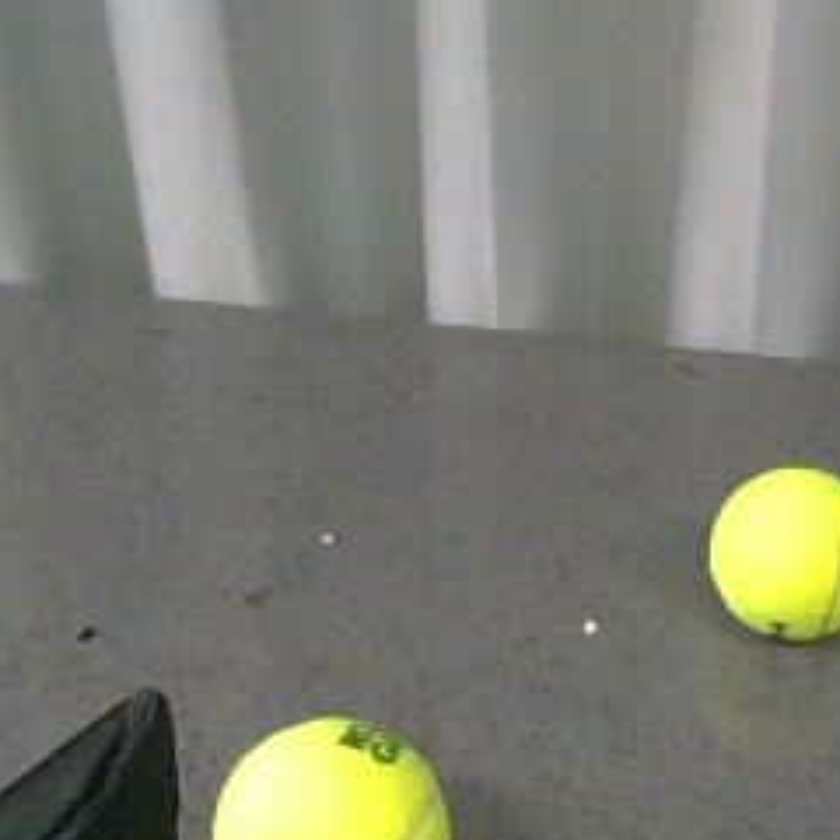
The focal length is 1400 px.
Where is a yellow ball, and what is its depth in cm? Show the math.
Pixel: (334, 834)
Edge pixels: (215, 836), (449, 836)
Size in pixels = 449 - 215 = 234 px
True size: about 6.4 cm
Depth = focal length * true size / size in pixels = 1400 * 6.4 / 234 = 38.3 cm
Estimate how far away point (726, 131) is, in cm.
68.5
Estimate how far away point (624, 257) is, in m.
0.749
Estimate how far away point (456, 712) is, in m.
0.499
